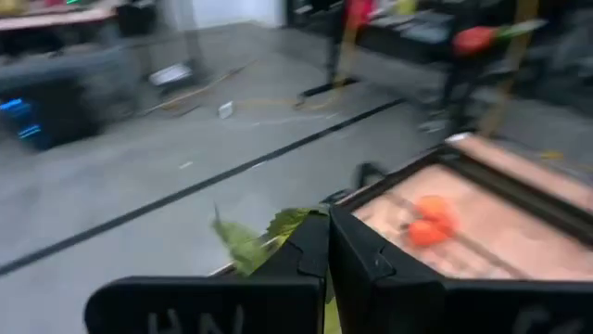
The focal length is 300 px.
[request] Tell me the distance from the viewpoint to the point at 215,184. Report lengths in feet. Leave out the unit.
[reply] 6.9
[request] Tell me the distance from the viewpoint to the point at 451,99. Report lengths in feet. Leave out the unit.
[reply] 8.2
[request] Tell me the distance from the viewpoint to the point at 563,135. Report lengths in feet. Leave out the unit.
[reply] 7.7
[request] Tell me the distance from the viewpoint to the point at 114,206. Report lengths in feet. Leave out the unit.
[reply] 6.3
